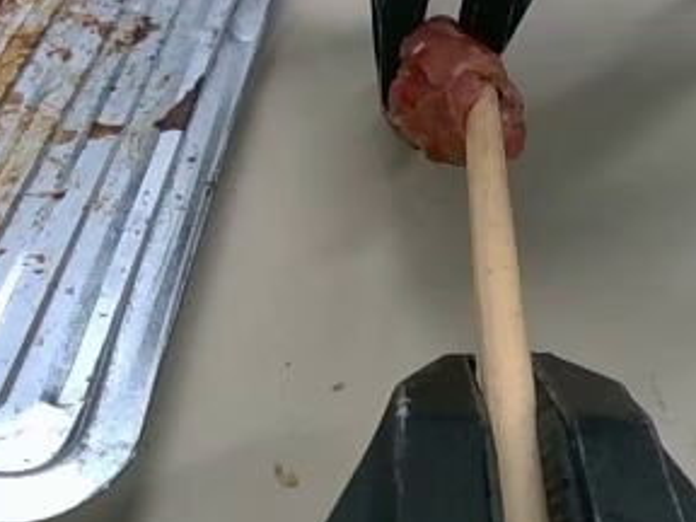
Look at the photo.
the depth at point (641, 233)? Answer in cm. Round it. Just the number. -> 20
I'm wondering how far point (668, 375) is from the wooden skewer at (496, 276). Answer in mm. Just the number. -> 60
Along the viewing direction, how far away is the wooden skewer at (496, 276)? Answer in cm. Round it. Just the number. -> 12
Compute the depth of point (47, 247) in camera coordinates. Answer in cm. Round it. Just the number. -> 17
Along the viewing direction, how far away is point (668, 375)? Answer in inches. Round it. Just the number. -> 7
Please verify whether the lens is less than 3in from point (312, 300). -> No
